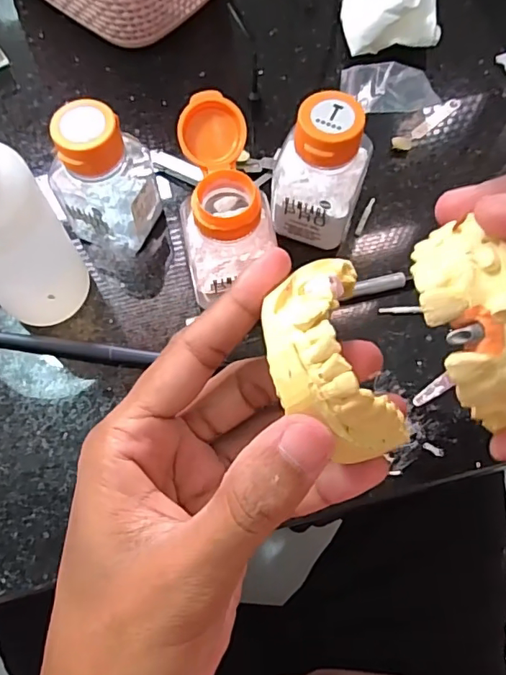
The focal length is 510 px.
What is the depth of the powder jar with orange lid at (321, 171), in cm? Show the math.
Endpoints: (344, 92), (297, 241)
Actual span ≈ 7.7 cm
Span in the image = sqrt((344 - 297)^2 + (241 - 92)^2) = 156 px
Distance from the camera = focal length * actual span / span in the image = 510 * 7.7 / 156 = 25.2 cm
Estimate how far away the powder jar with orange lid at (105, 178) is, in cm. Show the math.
Endpoints: (65, 103), (139, 251)
Actual span ≈ 8.3 cm
Span in the image = sqrt((139 - 65)^2 + (251 - 103)^2) = 165 px
Distance from the camera = focal length * actual span / span in the image = 510 * 8.3 / 165 = 25.7 cm
